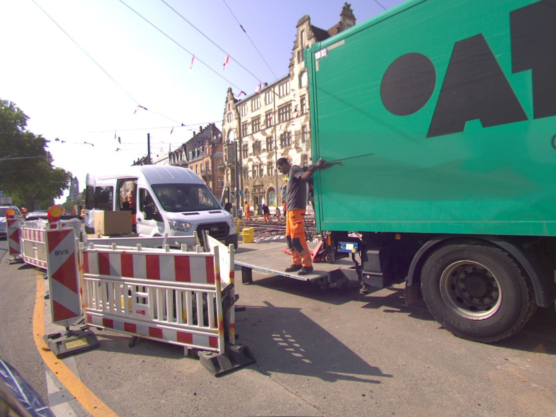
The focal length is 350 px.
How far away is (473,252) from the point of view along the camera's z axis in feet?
11.1

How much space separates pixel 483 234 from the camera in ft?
10.6

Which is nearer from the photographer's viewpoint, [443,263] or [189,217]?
[443,263]

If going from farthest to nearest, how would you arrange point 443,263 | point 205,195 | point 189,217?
point 205,195 > point 189,217 > point 443,263

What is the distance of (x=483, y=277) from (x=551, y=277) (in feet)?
2.68

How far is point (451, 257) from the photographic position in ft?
11.4

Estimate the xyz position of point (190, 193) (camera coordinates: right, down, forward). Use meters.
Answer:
(-2.45, -0.40, 9.81)

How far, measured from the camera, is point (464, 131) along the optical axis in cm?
337

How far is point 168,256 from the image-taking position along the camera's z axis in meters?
4.71

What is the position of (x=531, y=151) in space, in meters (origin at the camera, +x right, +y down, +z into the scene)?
(2.20, -0.48, 2.96)

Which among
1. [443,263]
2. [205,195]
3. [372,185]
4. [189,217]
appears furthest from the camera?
[205,195]

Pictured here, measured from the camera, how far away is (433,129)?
359 centimetres

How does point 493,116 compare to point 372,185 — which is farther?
point 372,185

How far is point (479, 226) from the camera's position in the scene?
329cm

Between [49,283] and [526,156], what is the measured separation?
7767 millimetres

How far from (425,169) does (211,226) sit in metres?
5.95

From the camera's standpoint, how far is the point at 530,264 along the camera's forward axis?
3.04 m

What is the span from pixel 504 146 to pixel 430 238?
3.64 ft

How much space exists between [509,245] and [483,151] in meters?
0.88

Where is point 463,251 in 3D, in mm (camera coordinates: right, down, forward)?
(1850, 413, 3413)

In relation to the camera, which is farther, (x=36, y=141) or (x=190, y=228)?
(x=36, y=141)

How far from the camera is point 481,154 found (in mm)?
3258

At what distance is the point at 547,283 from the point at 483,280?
58 centimetres
